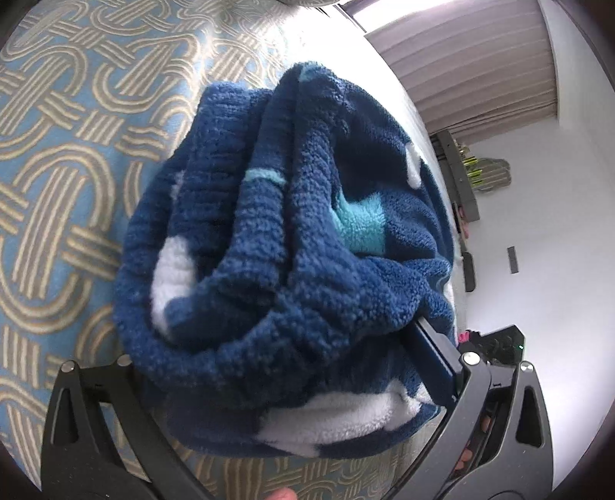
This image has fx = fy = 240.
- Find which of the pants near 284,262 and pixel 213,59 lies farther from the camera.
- Of the pants near 284,262 and pixel 213,59, the more remote from the camera is pixel 213,59.
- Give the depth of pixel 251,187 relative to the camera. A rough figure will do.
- In camera coordinates, pixel 251,187 has a depth of 3in.
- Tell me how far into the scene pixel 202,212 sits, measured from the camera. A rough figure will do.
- The estimated depth of pixel 202,212 from the camera is 3in.
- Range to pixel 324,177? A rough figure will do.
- The z-distance from the camera to pixel 324,177 is 3in.
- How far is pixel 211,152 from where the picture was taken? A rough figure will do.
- Pixel 211,152 is at a depth of 3in.
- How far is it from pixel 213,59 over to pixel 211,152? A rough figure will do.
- Pixel 211,152 lies at a distance from pixel 213,59 of about 7in.
